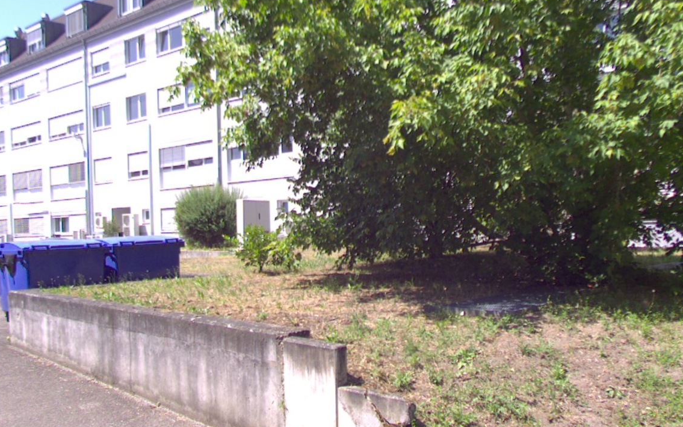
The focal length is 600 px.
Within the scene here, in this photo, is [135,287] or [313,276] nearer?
[135,287]

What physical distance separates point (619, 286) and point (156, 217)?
28454mm

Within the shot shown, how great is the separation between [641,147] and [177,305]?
4228mm

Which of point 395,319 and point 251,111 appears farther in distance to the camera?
point 251,111

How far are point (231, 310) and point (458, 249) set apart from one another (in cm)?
270

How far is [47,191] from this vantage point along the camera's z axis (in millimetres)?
38543

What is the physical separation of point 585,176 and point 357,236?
9.61ft

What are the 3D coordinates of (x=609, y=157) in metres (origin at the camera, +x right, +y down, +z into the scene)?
(2.19, -0.44, 4.98)

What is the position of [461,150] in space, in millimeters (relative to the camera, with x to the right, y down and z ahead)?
(1195, -599, 6041)

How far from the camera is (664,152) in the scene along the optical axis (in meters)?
5.31

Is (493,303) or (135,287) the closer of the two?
(493,303)

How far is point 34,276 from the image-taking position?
25.9 ft

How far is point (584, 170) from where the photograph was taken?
5.27m

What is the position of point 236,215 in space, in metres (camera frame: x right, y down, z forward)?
(-3.94, 0.10, 22.53)

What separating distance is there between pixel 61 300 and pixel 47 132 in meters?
36.4

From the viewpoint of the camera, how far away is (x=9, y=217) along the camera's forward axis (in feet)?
137

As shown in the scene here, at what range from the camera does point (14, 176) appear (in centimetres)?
4177

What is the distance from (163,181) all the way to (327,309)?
92.2 ft

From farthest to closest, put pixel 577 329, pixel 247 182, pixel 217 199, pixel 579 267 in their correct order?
pixel 247 182, pixel 217 199, pixel 579 267, pixel 577 329

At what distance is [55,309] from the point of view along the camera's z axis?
21.6ft

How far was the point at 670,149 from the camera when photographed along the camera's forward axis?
5280 mm

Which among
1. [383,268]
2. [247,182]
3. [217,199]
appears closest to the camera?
[383,268]

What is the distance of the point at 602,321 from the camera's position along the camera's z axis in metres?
4.64
